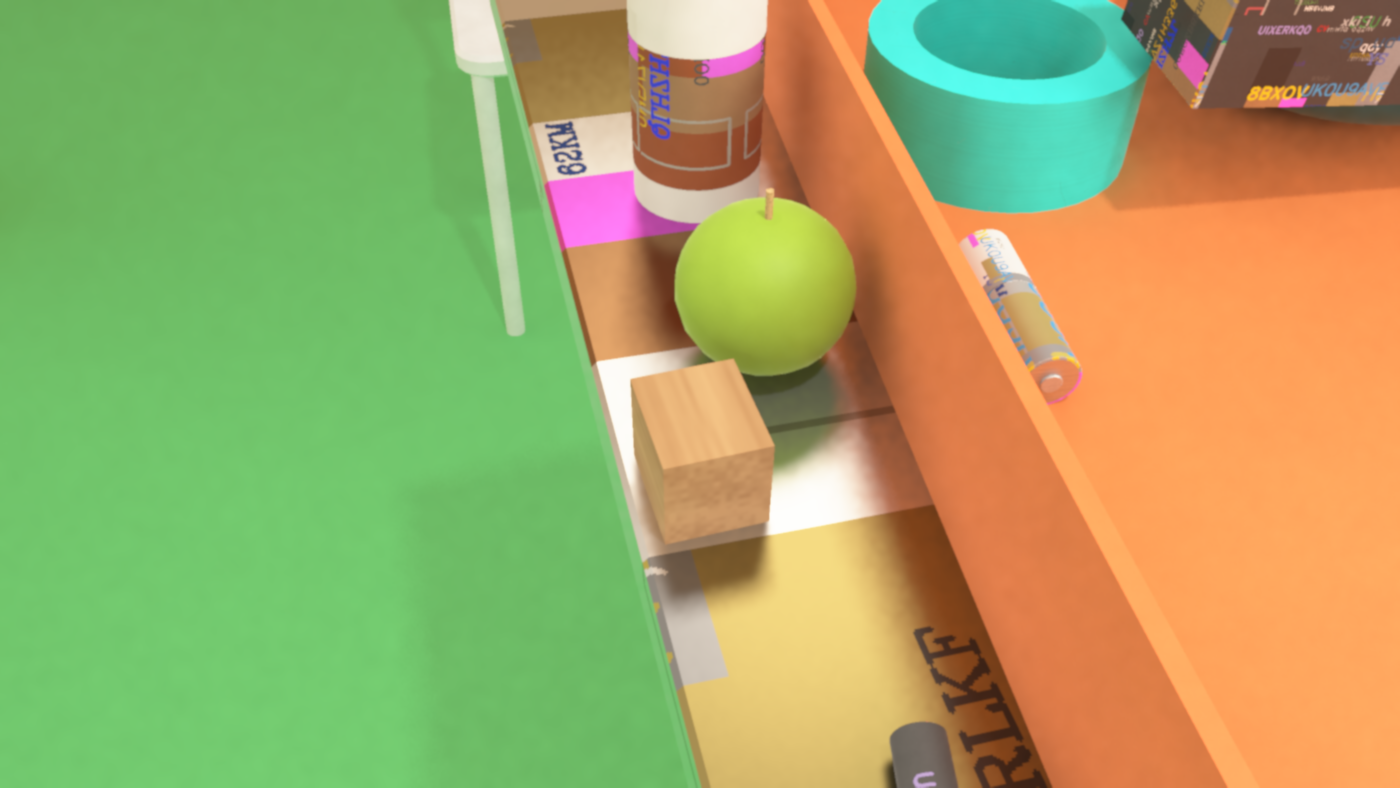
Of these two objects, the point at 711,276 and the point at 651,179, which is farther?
the point at 651,179

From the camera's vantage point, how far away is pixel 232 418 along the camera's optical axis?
5.502 feet

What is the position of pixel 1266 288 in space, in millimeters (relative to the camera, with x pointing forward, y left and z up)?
(434, -206, 38)

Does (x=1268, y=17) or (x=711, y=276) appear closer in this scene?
(x=711, y=276)

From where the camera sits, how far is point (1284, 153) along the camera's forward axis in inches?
19.71

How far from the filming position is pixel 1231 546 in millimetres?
345

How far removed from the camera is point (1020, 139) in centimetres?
44.5

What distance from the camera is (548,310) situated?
1855 millimetres

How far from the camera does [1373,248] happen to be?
0.452 metres

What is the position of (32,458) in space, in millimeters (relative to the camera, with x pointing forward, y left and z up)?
(1619, 907, -88)

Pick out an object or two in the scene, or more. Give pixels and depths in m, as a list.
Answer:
- battery (1023, 313): 0.390 m
- block (701, 450): 0.332 m

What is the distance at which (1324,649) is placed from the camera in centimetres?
32.0

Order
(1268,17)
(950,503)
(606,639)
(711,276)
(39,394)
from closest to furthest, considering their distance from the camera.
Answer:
(950,503)
(711,276)
(1268,17)
(606,639)
(39,394)

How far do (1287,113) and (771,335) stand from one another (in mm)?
302

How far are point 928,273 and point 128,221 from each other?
199.3cm

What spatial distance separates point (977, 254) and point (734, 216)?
3.74 inches

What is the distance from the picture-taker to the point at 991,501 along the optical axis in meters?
0.313

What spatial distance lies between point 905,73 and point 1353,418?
0.198 metres
